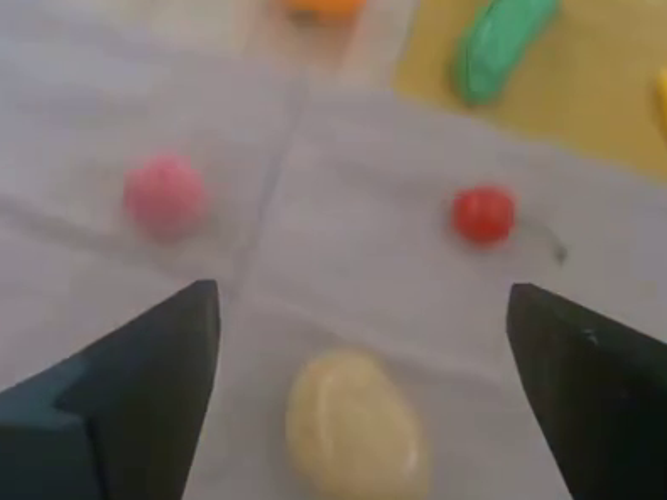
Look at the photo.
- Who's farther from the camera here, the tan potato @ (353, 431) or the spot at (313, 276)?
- The spot at (313, 276)
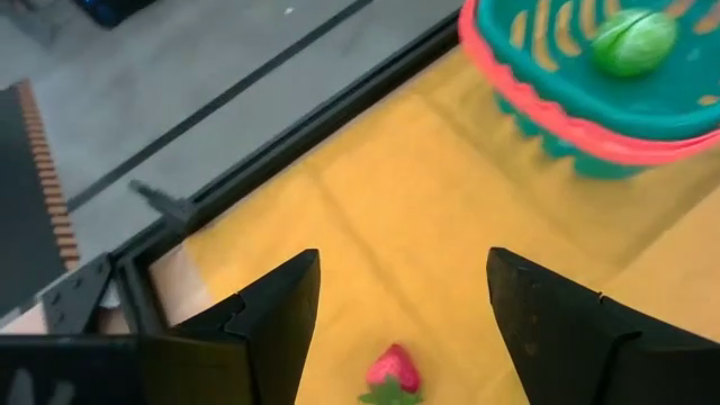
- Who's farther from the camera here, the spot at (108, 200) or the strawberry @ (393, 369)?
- The spot at (108, 200)
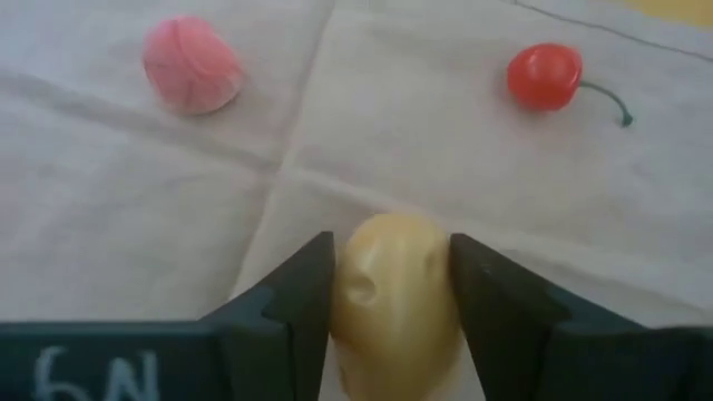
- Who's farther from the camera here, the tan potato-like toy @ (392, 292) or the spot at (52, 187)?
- The spot at (52, 187)
